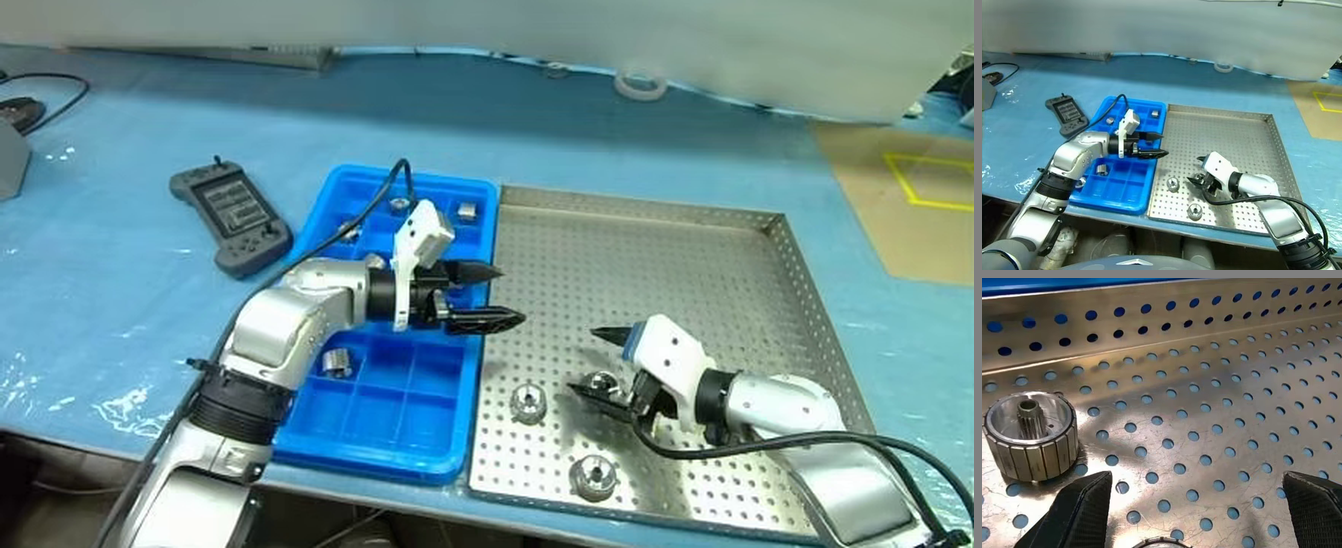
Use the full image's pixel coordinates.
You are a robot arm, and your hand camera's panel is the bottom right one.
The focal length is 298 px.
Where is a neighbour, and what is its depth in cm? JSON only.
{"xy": [1030, 436], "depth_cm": 12.2}
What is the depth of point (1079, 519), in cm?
7.1
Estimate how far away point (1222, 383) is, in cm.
18.4
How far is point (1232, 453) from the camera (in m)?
0.162
